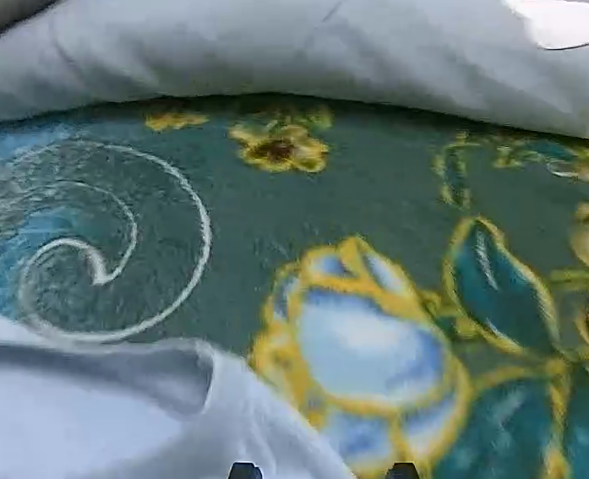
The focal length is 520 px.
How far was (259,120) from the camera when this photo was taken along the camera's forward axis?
0.220 m

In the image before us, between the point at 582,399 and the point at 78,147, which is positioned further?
the point at 78,147

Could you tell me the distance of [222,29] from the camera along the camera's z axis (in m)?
0.202

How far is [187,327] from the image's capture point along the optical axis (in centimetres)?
16.6

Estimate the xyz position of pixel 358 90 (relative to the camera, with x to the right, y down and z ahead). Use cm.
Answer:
(2.6, -6.4, 21.4)

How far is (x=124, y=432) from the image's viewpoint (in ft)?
0.464

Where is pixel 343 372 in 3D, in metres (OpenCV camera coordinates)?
(0.015, 0.041, 0.157)

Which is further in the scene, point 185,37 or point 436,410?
point 185,37

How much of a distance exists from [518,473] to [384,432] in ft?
0.149

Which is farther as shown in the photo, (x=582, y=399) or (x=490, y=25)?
(x=490, y=25)

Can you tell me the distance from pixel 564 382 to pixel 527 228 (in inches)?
2.53

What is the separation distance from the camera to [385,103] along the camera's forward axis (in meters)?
0.219

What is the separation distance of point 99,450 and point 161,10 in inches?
6.89

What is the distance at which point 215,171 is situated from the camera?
0.204 m

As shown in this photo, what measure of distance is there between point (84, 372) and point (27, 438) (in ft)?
0.095

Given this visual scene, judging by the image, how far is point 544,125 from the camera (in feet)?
0.703

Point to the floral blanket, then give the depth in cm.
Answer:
(489, 290), 17.5 cm

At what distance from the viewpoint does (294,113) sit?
0.730ft
